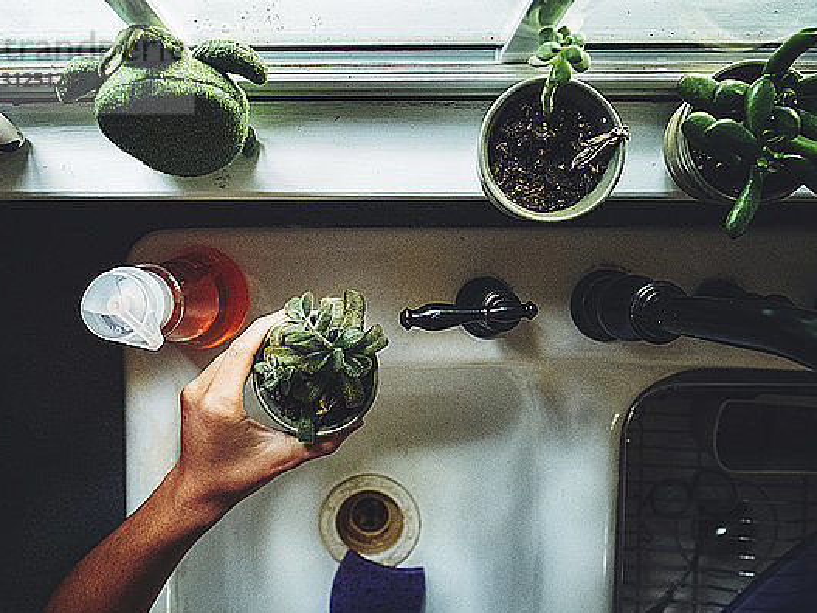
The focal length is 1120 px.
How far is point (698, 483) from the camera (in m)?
0.999
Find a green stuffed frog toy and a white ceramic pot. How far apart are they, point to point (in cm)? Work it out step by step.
Green stuffed frog toy: pixel (169, 98), depth ~ 68.5 cm
White ceramic pot: pixel (563, 95), depth ~ 74.6 cm
Difference in the image plane ~ 24.8 cm
Depth difference = 74.6 - 68.5 = 6.1 cm
Distance = sqrt(difference in the image plane**2 + depth difference**2) = sqrt(24.8**2 + 6.1**2) = 25.5 cm
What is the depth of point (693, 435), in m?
0.986
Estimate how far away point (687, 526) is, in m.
1.001
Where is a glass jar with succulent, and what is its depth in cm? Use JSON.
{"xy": [766, 131], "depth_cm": 70.1}
